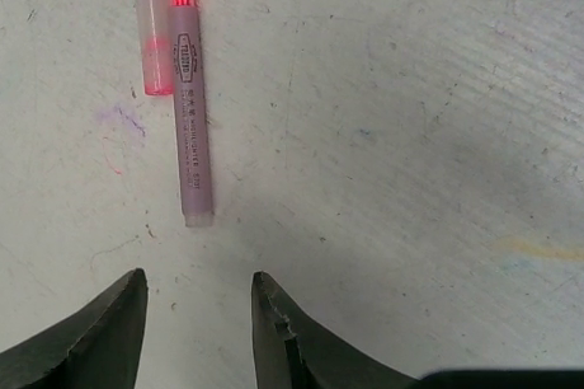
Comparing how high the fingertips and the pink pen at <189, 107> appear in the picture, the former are lower.
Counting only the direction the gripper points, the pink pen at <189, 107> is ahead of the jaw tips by 6.8cm.
